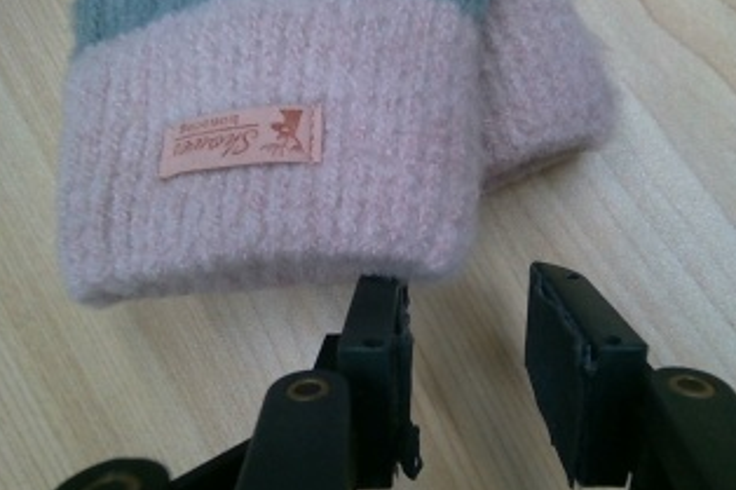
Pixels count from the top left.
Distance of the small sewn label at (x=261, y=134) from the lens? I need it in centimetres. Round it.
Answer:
Approximately 8 centimetres.
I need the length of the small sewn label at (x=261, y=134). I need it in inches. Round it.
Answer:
Approximately 1 inch.
